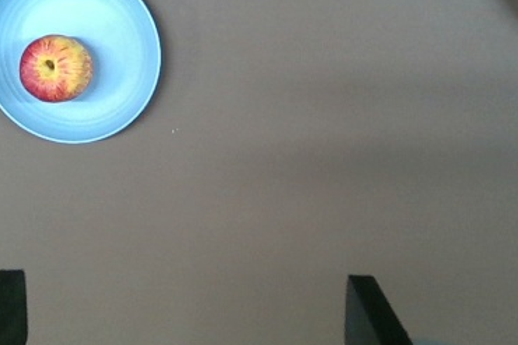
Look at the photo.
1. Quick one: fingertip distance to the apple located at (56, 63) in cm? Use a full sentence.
The gap from the gripper tips to the apple located at (56, 63) is around 43.6 centimetres.
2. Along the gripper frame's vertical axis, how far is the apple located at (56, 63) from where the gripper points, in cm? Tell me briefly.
It's 6.6 centimetres up.
